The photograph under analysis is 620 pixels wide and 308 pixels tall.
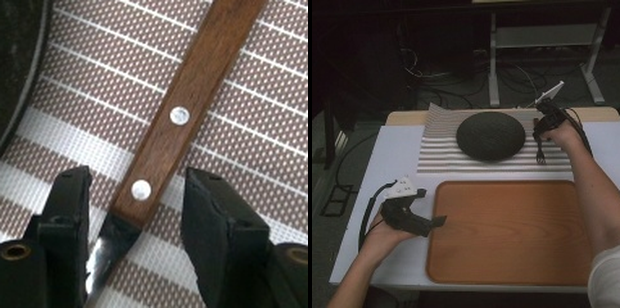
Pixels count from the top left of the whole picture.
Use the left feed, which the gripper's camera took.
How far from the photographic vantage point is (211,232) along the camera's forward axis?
8.0 cm

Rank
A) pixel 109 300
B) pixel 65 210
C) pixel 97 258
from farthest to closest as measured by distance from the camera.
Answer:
1. pixel 109 300
2. pixel 97 258
3. pixel 65 210

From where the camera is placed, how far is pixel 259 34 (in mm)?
137

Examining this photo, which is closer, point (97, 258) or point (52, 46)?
point (97, 258)

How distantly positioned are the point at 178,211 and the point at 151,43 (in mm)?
63

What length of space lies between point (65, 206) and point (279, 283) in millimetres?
42

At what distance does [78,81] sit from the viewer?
0.130 m

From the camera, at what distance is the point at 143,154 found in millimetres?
96

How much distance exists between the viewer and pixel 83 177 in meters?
0.087

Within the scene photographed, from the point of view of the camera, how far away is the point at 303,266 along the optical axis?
0.218 feet

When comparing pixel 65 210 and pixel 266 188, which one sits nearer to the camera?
pixel 65 210

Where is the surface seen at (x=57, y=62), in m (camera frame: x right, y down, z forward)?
(-0.036, -0.034, 0.130)

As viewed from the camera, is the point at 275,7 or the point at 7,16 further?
the point at 275,7

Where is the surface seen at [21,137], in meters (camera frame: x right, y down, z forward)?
(-0.049, -0.006, 0.125)

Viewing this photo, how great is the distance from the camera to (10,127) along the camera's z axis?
0.102m

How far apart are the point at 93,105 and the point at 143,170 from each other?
44 mm

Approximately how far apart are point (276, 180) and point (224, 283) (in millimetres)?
65

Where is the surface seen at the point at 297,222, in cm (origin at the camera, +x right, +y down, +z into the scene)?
(4.8, 2.4, 12.8)

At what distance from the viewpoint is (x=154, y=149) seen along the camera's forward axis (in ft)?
0.318

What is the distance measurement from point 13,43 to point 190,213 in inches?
2.99

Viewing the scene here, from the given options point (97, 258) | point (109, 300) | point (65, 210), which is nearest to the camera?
point (65, 210)

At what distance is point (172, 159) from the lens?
97mm

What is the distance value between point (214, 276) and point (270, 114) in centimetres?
7.4
